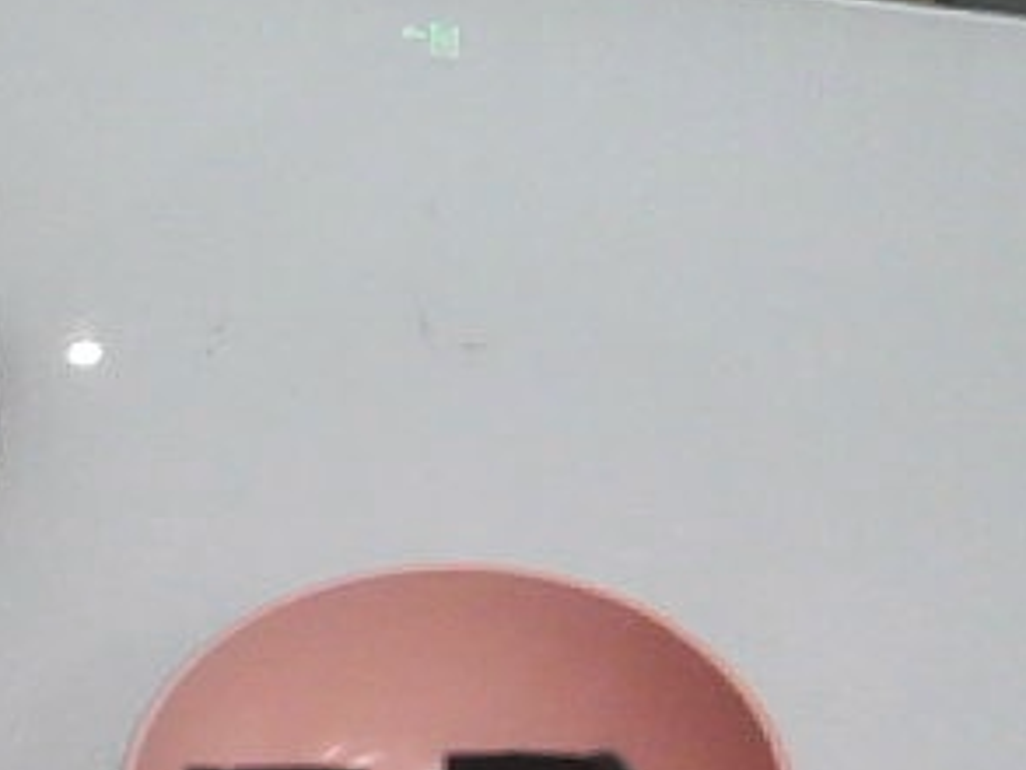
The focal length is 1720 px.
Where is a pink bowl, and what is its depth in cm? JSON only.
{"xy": [379, 673], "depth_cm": 40.4}
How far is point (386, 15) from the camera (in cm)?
87.9
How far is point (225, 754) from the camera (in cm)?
37.9
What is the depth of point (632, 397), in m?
0.573
